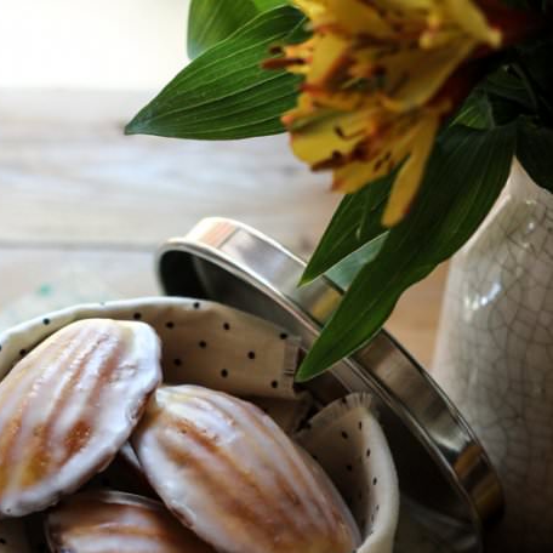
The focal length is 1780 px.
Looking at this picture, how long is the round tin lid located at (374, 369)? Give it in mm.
Estimated 141 mm.

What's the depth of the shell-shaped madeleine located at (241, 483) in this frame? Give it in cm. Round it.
I'd say 54 cm.

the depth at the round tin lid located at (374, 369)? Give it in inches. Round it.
About 23 in from the camera.

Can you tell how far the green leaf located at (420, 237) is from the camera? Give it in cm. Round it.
51 cm from the camera.

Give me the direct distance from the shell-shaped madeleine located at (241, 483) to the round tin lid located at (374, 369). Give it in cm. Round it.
I'd say 7 cm.

